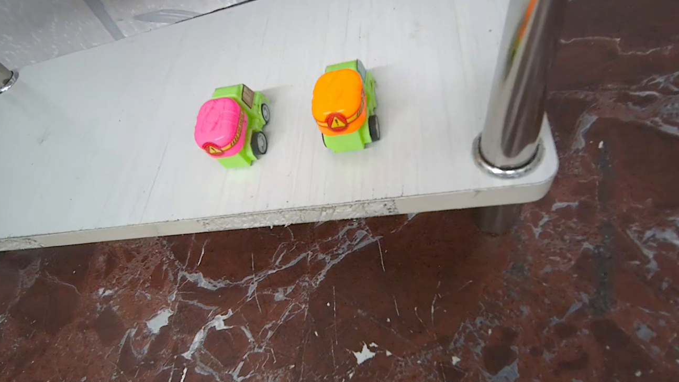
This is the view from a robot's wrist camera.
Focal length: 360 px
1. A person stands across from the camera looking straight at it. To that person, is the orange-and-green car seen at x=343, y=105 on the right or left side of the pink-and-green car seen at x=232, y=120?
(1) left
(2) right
1
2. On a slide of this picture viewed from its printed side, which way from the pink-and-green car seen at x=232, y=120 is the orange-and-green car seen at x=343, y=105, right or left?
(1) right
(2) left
1
